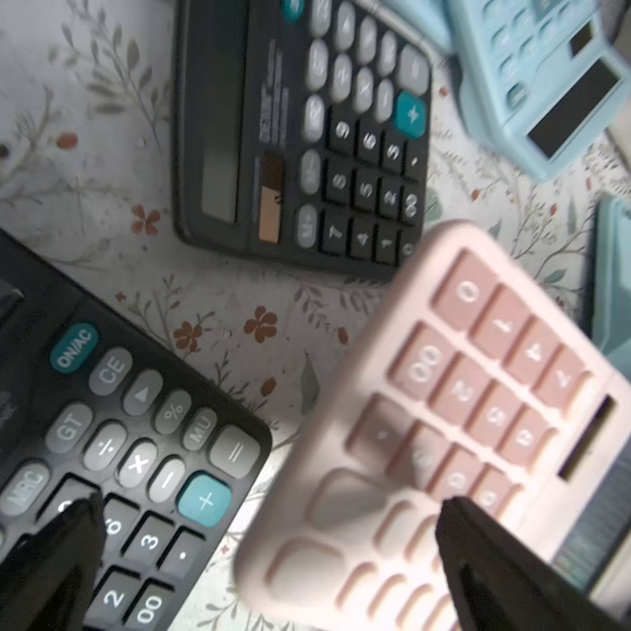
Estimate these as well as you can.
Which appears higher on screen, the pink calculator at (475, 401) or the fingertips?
The pink calculator at (475, 401).
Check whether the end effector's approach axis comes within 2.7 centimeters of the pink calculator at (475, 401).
Nope.
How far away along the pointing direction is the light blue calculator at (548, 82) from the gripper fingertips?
About 18.0 centimeters.
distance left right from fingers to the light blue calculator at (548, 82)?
16.6 centimeters to the right.
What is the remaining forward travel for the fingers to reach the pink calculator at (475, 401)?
About 2.2 centimeters.
